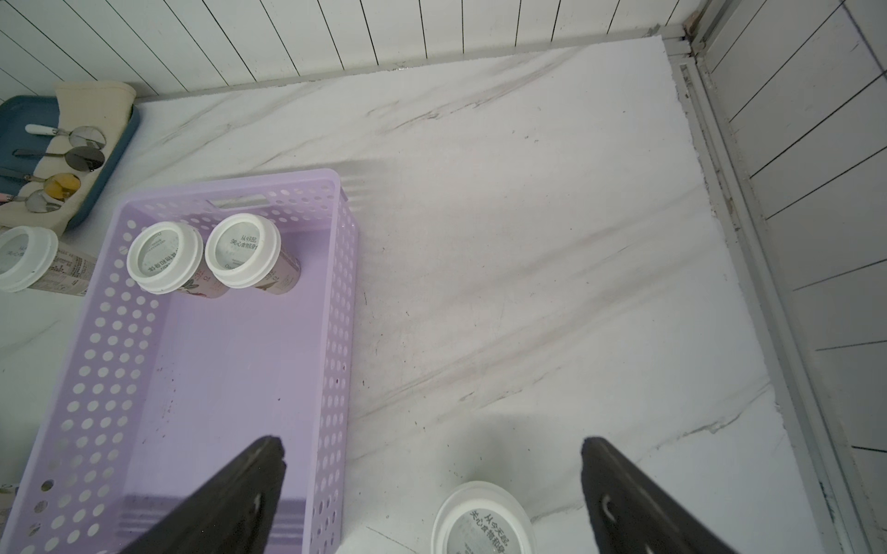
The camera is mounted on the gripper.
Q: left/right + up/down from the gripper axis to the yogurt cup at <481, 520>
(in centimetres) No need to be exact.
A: right by 3, down by 15
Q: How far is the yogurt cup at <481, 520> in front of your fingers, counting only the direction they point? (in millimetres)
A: 60
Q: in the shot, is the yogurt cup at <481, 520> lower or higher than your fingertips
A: lower
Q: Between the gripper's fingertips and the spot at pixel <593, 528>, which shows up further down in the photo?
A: the spot at pixel <593, 528>
